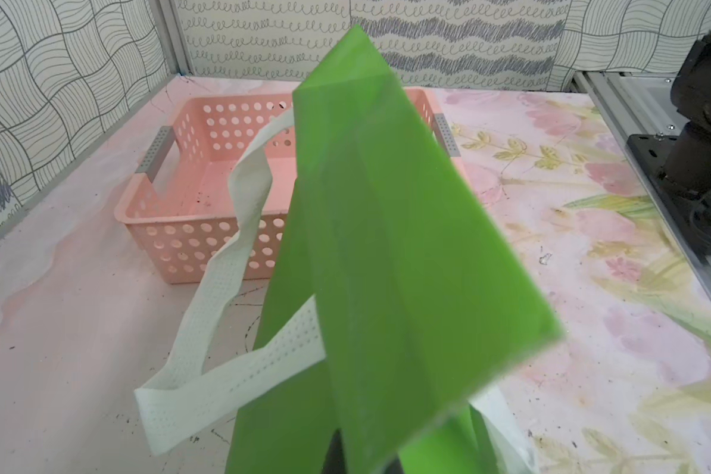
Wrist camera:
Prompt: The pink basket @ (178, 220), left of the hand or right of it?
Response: I'm going with left.

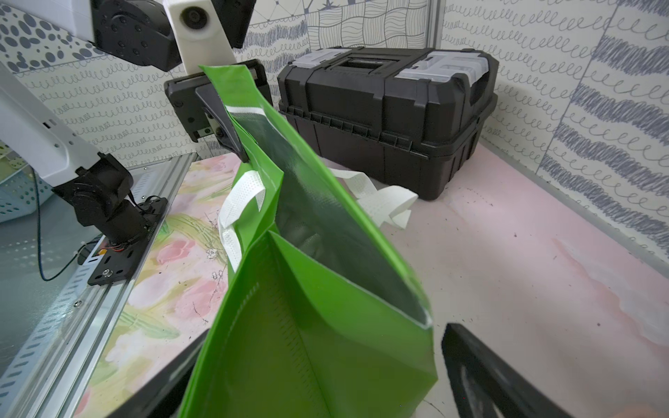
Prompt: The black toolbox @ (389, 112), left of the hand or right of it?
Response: I'm going with right.

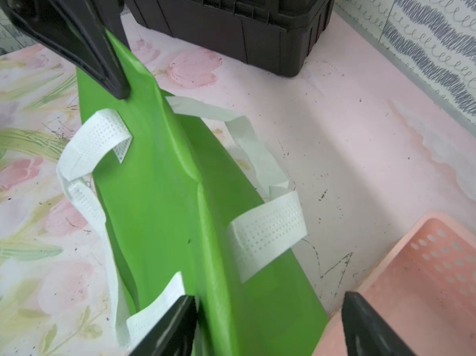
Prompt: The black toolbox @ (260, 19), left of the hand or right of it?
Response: I'm going with left.

